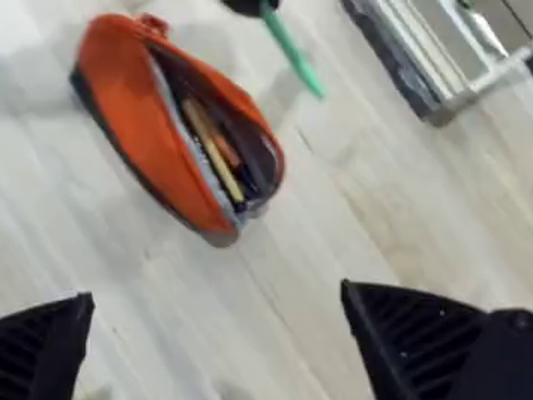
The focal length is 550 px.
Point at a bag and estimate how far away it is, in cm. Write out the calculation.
Position in the image: (183, 122)
Edges: (88, 31), (261, 205)
Size in pixels = sqrt((261 - 88)^2 + (205 - 31)^2) = 245 px
Actual size: about 22.9 cm
Depth = focal length * actual size / size in pixels = 550 * 22.9 / 245 = 51.4 cm
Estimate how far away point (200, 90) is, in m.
0.492
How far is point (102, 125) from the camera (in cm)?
55.2
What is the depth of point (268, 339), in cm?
54.2
